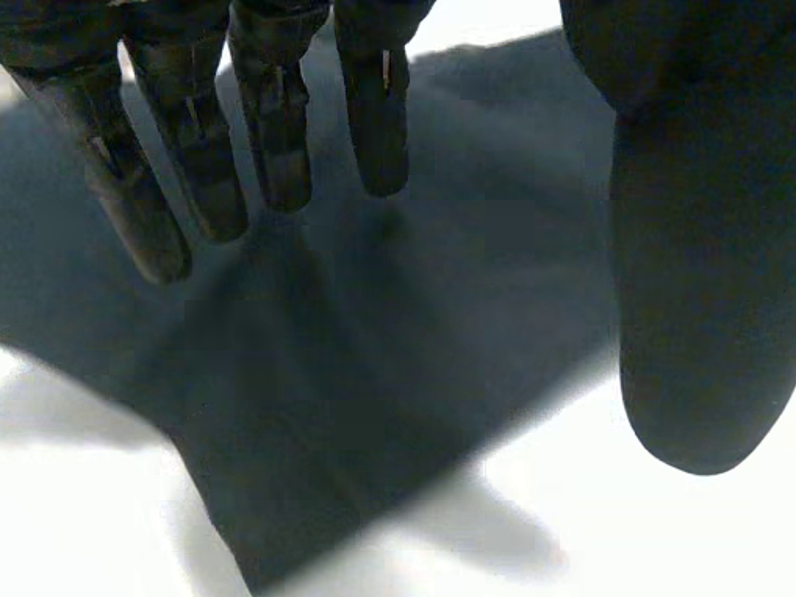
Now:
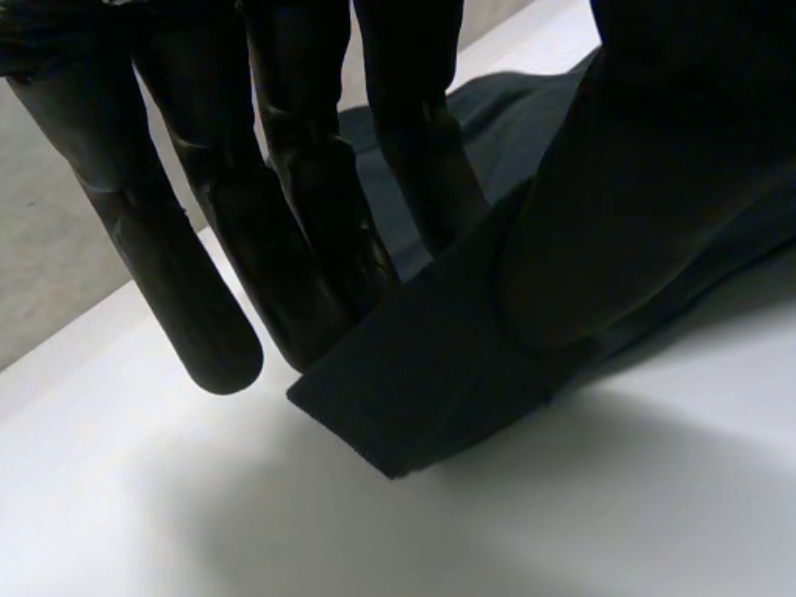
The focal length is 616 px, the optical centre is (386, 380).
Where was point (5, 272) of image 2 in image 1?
out of view
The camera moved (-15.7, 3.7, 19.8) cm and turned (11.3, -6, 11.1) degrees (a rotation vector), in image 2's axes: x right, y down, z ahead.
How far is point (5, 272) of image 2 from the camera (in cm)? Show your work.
Same point in image 1: out of view, so can't triangulate
Depth ≈ 46.1 cm
